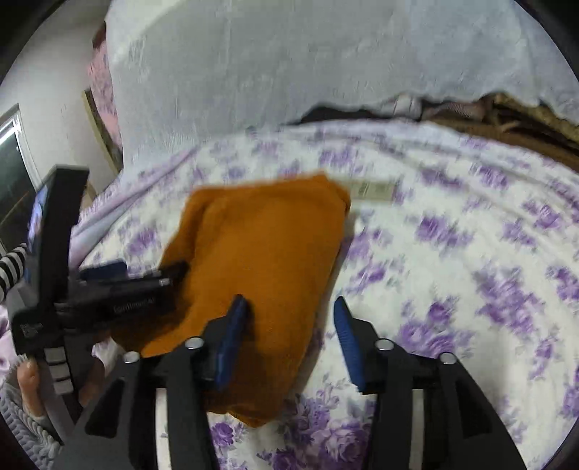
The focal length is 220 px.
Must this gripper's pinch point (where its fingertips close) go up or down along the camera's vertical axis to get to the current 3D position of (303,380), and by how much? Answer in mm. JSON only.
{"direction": "down", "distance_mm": 45}

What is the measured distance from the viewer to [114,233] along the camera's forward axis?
1.121ft

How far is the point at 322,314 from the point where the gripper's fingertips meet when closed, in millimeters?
31

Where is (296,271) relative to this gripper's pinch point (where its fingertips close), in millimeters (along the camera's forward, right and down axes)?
(11, 2, -21)

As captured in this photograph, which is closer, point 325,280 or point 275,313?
point 275,313

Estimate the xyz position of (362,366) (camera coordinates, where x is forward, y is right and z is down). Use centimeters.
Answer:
(6.6, 2.4, 4.1)

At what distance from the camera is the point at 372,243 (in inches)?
7.34

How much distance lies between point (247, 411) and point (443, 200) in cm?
24.9

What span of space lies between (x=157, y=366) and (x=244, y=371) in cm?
4.3

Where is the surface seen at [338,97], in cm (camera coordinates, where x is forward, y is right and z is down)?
(45.0, 11.5, -36.6)

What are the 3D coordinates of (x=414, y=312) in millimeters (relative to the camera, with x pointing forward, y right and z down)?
(127, 81, 44)

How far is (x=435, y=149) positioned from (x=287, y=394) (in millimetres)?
328

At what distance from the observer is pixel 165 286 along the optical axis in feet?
0.398

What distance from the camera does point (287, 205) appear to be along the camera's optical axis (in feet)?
0.591

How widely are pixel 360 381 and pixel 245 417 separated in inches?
2.85

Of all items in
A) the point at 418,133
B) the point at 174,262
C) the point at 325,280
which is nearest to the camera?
the point at 325,280

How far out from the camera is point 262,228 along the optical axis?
164mm

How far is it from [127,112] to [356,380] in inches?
44.30

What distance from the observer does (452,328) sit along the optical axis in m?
0.107

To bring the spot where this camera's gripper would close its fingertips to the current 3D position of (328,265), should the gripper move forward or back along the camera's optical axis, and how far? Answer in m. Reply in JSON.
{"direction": "forward", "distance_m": 0.032}

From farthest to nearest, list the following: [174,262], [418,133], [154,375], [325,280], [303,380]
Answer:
[418,133]
[174,262]
[325,280]
[303,380]
[154,375]

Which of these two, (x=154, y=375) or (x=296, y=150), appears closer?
(x=154, y=375)

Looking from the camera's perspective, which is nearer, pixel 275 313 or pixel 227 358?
pixel 227 358

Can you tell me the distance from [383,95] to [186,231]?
49.0 centimetres

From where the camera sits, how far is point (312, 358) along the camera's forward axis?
12.8 cm

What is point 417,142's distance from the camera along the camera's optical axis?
0.262 metres

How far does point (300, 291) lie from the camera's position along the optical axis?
0.440ft
